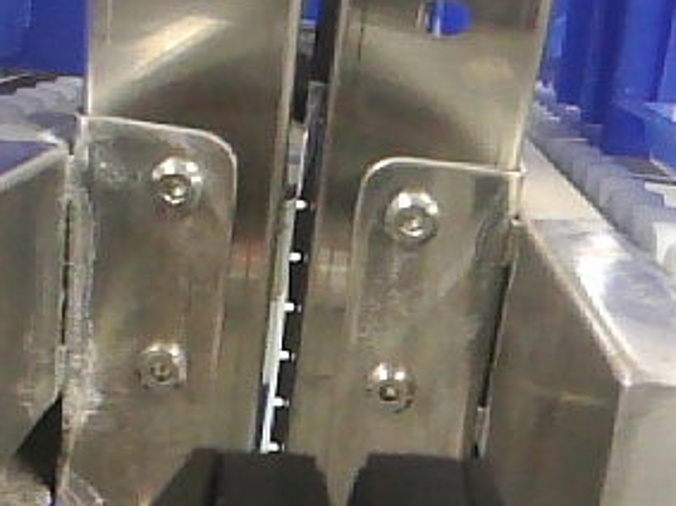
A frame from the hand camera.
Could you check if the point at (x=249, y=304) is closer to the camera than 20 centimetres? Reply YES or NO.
NO
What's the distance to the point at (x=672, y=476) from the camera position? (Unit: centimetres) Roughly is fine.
15 centimetres
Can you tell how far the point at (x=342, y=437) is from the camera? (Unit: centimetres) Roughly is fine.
30 centimetres
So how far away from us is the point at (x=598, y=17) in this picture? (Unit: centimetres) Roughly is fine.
68 centimetres
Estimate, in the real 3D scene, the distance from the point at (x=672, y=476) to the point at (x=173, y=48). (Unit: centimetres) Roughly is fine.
16 centimetres
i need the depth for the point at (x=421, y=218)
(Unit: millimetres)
278 millimetres
